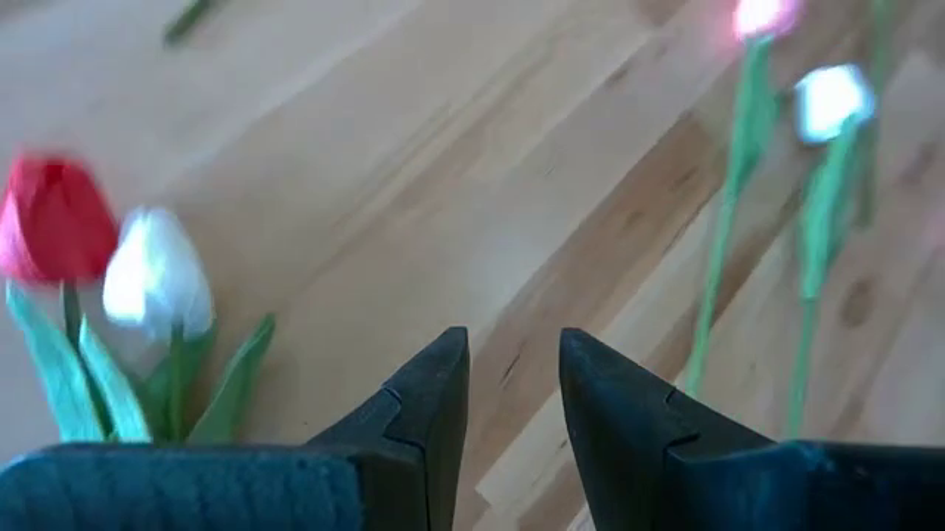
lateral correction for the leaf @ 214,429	left
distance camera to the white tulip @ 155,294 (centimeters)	15.1
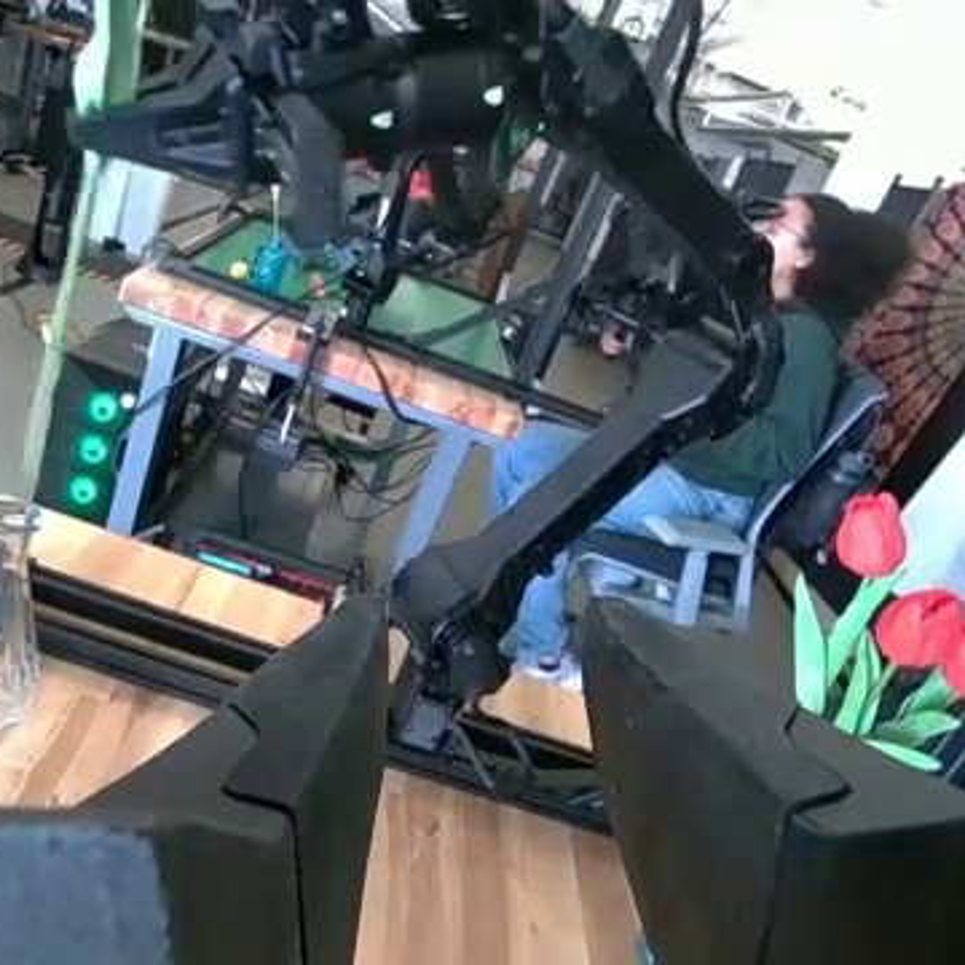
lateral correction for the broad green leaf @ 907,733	right
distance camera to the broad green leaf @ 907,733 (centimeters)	43.6
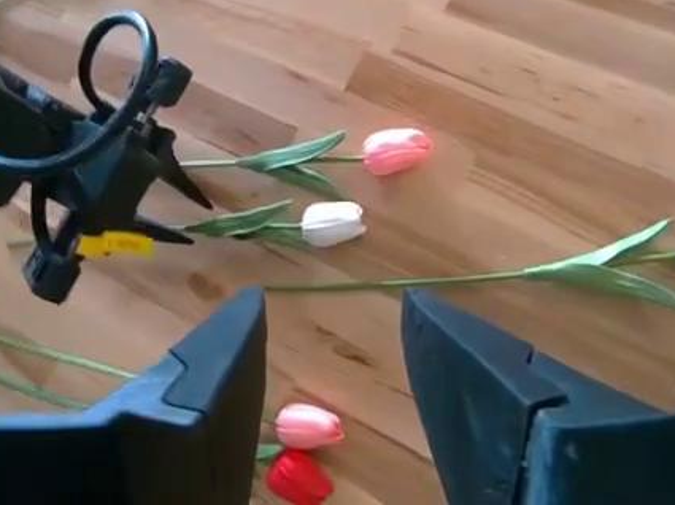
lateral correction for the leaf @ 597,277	right
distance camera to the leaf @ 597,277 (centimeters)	35.2
